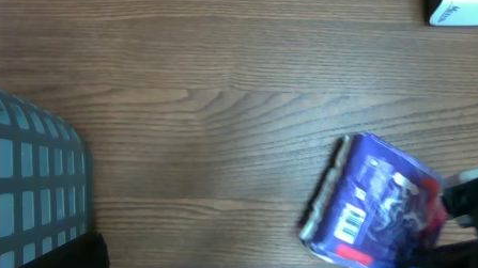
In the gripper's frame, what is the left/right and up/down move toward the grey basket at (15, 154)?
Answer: left 18.0cm, down 4.4cm
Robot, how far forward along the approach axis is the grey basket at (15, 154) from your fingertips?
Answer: 12.9cm
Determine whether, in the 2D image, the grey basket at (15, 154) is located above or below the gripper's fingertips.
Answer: above
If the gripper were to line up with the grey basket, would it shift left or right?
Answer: left
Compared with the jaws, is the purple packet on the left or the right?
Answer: right
